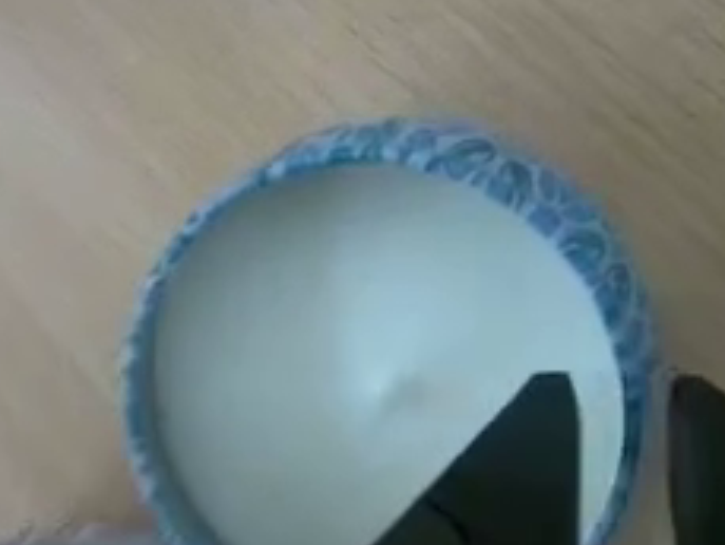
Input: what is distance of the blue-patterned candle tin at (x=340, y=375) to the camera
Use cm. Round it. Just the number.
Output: 12
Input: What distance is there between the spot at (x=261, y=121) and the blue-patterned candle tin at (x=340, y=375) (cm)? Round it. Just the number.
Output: 4
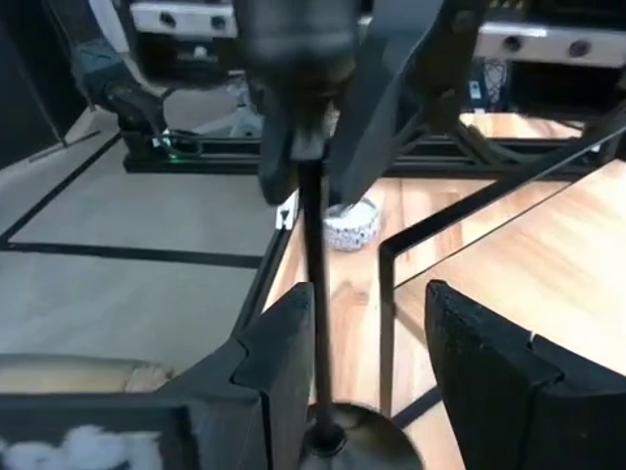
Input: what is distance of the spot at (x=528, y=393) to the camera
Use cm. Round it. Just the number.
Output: 6
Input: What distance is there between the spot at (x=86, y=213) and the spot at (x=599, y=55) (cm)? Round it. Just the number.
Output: 227
